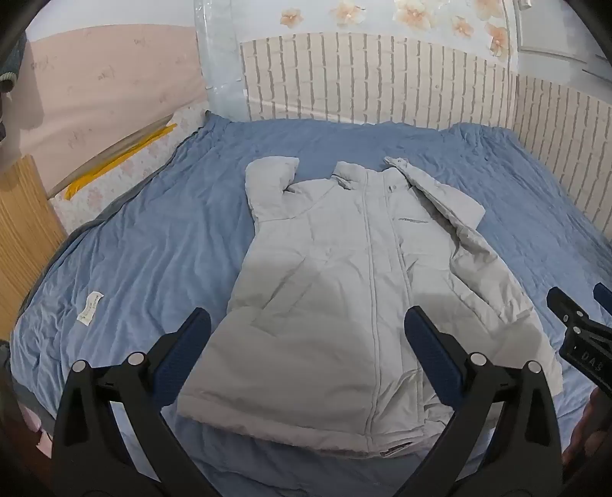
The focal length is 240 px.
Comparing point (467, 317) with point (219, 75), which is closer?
point (467, 317)

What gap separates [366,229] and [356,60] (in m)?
1.17

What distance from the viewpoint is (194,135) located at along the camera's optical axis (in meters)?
1.03

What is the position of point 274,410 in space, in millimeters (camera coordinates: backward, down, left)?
(-192, 155, 29)

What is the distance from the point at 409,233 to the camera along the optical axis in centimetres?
47.4

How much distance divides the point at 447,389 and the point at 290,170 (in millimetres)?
593

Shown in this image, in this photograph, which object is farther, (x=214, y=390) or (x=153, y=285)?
(x=153, y=285)

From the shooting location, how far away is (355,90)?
3.669ft

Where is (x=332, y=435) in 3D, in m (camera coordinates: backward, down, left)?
(-0.179, 0.179, -0.028)

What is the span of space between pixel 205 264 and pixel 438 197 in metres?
0.57

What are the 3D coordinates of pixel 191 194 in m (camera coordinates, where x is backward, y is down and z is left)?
(-0.675, -0.182, 0.354)

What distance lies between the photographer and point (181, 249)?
49.3 centimetres

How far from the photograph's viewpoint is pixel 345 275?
15.29 inches

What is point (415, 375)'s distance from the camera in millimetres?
235

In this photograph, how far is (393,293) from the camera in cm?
36.3

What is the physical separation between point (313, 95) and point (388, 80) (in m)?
0.46

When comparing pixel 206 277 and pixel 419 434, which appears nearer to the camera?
pixel 419 434

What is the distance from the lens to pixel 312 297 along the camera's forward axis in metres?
0.34

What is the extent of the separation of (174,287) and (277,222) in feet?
0.82

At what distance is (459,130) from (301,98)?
38.45 inches

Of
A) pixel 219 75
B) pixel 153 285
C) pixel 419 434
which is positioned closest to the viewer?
pixel 419 434

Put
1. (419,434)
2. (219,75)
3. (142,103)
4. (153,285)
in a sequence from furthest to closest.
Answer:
(219,75), (142,103), (153,285), (419,434)

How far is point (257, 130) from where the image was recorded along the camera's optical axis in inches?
43.34
